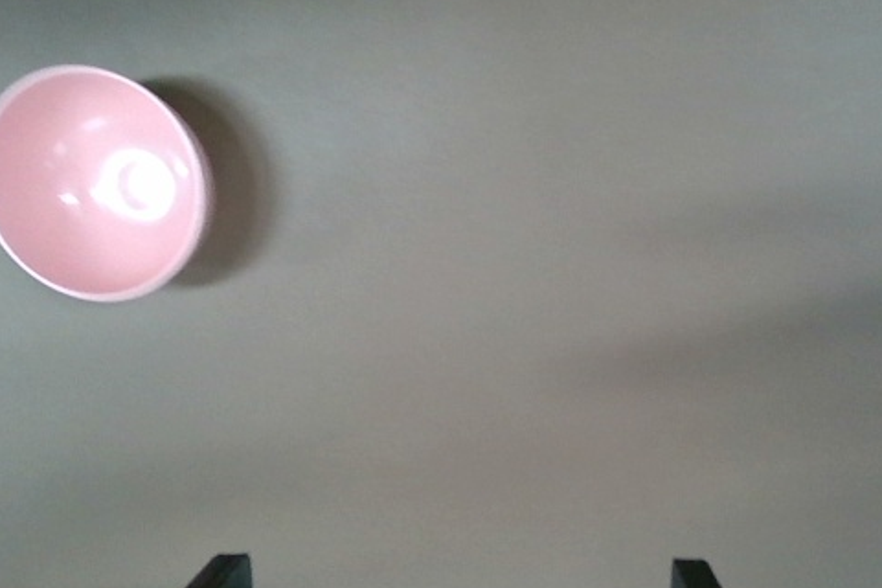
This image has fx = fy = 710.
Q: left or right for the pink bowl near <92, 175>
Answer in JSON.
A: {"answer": "left"}
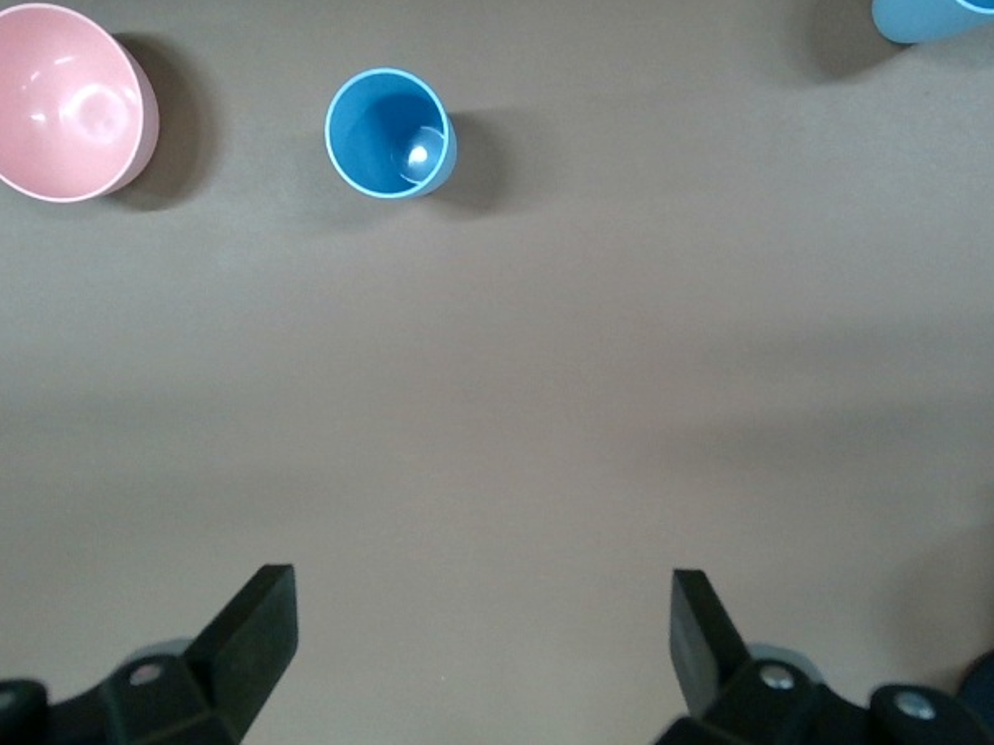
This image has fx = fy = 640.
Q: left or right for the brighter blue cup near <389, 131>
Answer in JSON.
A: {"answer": "left"}
